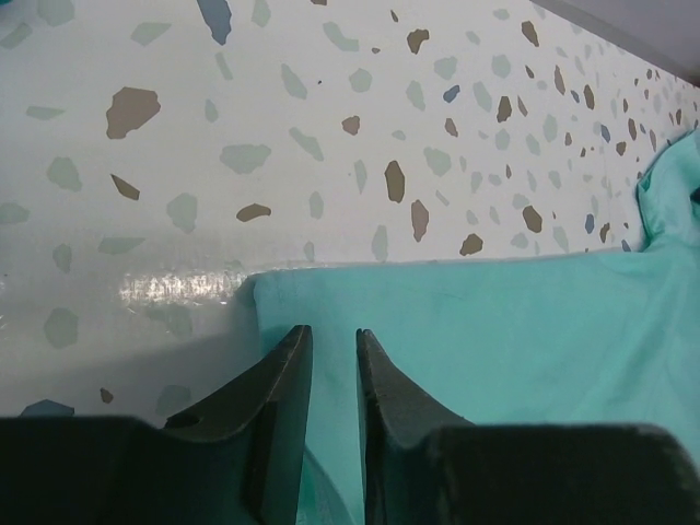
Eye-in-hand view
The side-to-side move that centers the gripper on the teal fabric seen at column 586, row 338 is 168mm to the right.
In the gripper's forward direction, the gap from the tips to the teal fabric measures 77mm.
